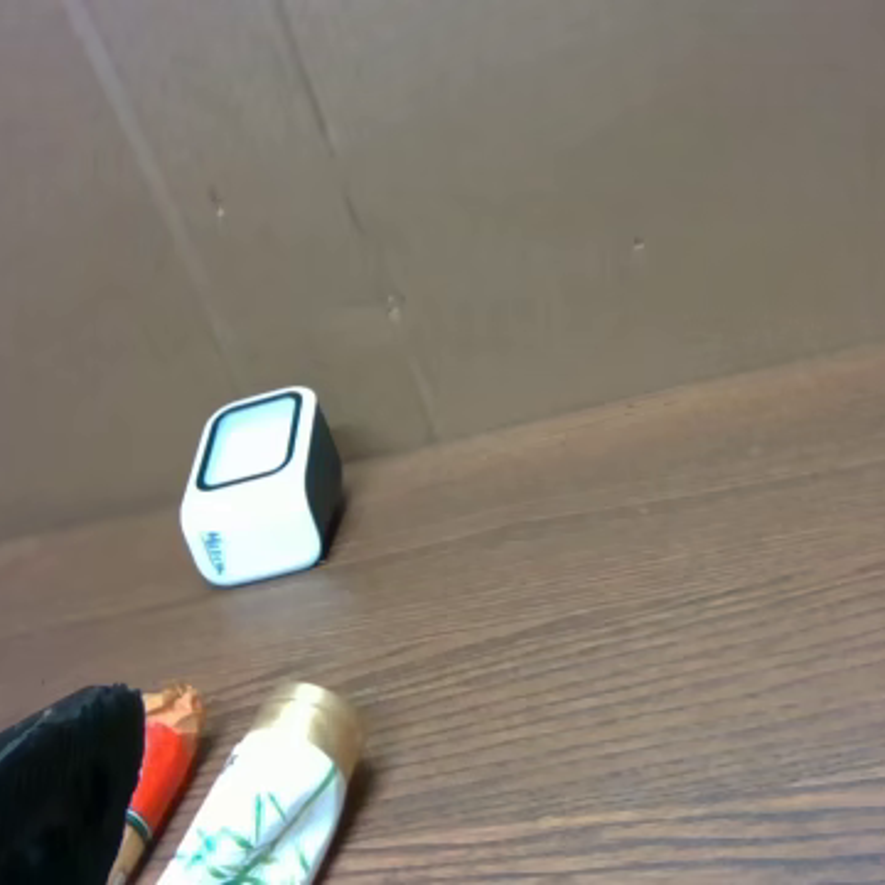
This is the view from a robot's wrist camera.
### The scanner width in meters?
About 0.112 meters.

